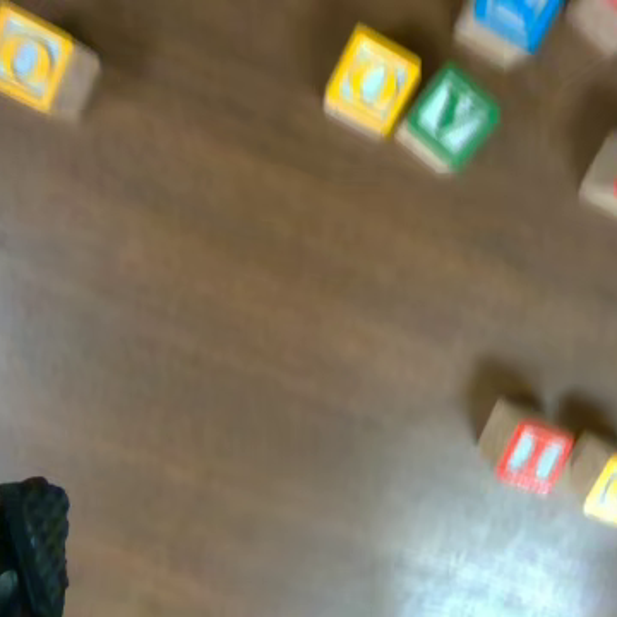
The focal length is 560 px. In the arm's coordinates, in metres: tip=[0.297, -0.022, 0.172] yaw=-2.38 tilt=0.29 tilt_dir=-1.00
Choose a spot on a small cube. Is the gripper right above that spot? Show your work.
Small cube: at (616, 24)
Where the gripper would land: (316, 315)
Offset right in the picture ≈ 0.126 m
Offset up in the picture ≈ 0.130 m
Picture right, in the arm's axes = (cos(yaw), sin(yaw)) = (cos(-2.38), sin(-2.38)) = (-0.724, -0.690)
Picture up, in the arm's axes = (-sin(yaw), cos(yaw)) = (0.690, -0.724)
Move = offset right · picture right + offset up · picture up = 0.126 · (-0.724, -0.690) + 0.130 · (0.690, -0.724) = (-0.002, -0.181) m
Goal = tip + move = (0.297, -0.022) + (-0.002, -0.181) = (0.295, -0.203) m
Length of the move = √((-0.002)² + (-0.181)²) = 0.181 m
Lined up (within 0.02 m)? 0.181 ≥ 0.02, so no
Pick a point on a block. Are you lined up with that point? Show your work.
Block: at (36, 65)
Where the gripper would land: (316, 315)
Offset right in the picture ≈ -0.111 m
Offset up in the picture ≈ 0.106 m
Picture right, in the arm's axes = (cos(yaw), sin(yaw)) = (cos(-2.38), sin(-2.38)) = (-0.724, -0.690)
Picture up, in the arm's axes = (-sin(yaw), cos(yaw)) = (0.690, -0.724)
Move = offset right · picture right + offset up · picture up = -0.111 · (-0.724, -0.690) + 0.106 · (0.690, -0.724) = (0.154, 0.000) m
Goal = tip + move = (0.297, -0.022) + (0.154, 0.000) = (0.451, -0.022) m
Length of the move = √(0.154² + 0.000²) = 0.154 m
Lined up (within 0.02 m)? 0.154 ≥ 0.02, so no
